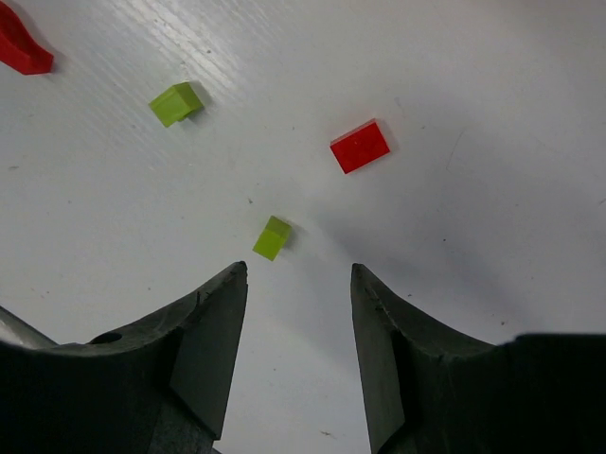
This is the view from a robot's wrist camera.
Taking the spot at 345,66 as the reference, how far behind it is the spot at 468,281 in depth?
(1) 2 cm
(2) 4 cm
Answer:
(2)
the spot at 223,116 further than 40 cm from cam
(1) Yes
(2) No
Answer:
(2)
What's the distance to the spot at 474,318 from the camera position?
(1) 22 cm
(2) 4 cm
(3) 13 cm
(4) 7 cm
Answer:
(1)
